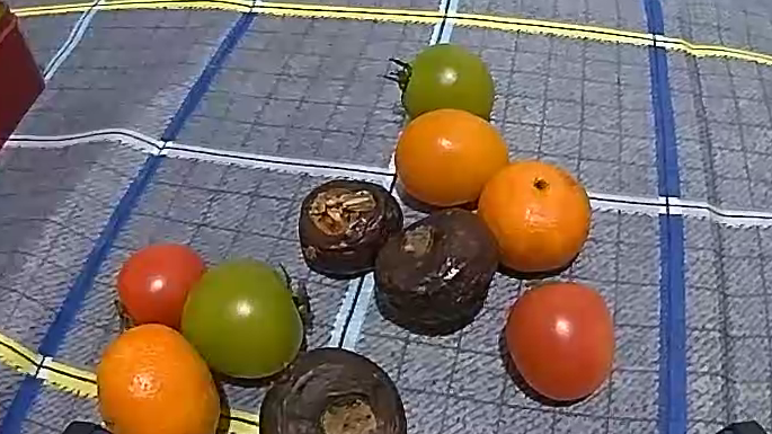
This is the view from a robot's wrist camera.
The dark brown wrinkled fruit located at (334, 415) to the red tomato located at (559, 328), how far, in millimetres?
66 mm.
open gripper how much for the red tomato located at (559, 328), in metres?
0.03 m.
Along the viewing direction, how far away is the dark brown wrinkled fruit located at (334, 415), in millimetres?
177 mm.
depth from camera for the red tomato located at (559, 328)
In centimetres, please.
19 cm.
